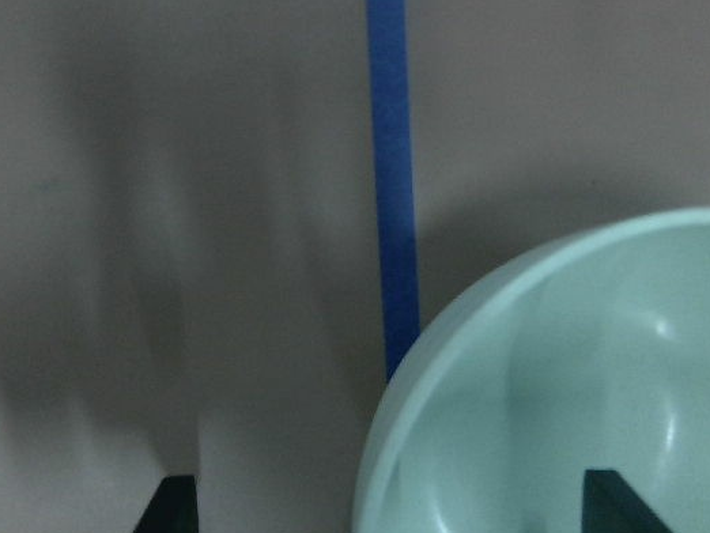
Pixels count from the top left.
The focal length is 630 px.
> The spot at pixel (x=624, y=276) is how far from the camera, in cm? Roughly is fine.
16 cm.
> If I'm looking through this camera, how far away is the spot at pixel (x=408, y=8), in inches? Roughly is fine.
That's 6 in.
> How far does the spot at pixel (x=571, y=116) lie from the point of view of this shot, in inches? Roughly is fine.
Approximately 7 in.
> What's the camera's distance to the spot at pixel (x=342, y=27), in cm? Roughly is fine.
It's 15 cm away.
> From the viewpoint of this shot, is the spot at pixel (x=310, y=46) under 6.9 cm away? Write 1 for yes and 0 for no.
0
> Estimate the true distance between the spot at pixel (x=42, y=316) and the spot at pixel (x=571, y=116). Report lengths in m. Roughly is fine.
Roughly 0.14 m.
